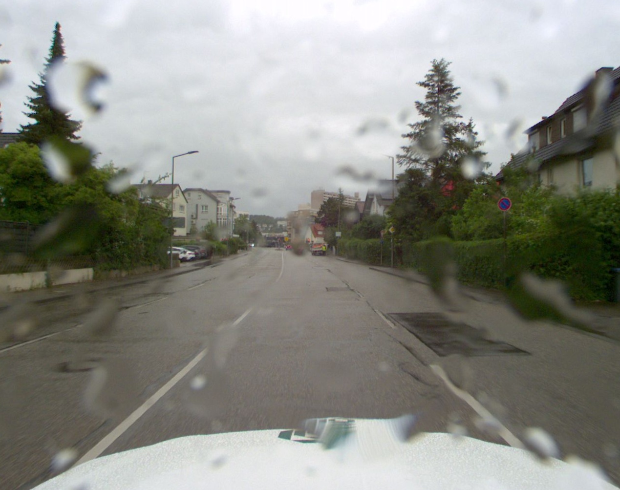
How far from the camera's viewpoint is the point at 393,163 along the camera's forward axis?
3546 cm

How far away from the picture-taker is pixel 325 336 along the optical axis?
838 centimetres

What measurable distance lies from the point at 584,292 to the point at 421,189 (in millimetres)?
17716

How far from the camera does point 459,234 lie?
23067 millimetres

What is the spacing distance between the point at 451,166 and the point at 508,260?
19501 millimetres

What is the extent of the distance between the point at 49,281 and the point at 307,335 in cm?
1390

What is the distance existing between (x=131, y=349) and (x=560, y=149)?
68.2ft

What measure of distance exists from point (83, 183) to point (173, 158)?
1376 cm

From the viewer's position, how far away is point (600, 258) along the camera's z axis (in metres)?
12.7

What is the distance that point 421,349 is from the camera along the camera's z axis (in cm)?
722

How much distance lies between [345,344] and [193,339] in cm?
269

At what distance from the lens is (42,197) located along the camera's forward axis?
21812 millimetres

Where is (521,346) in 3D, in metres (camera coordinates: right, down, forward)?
(3.21, 1.53, 7.16)

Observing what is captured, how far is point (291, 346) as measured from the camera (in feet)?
24.7

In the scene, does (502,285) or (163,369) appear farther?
(502,285)

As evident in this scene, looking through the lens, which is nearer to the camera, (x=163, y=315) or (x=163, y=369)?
(x=163, y=369)

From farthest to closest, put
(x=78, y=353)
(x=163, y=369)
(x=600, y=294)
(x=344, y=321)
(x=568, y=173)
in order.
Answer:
(x=568, y=173)
(x=600, y=294)
(x=344, y=321)
(x=78, y=353)
(x=163, y=369)

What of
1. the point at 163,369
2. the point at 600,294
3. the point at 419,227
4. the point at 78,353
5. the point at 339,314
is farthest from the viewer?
the point at 419,227

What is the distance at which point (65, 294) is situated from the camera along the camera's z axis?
1641cm

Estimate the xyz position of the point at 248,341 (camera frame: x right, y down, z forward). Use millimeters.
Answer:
(-1032, 1610, 7992)

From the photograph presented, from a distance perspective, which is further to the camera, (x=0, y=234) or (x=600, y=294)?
(x=0, y=234)

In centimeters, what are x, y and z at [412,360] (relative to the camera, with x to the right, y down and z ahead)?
(143, 160, 662)

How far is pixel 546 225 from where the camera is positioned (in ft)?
48.8
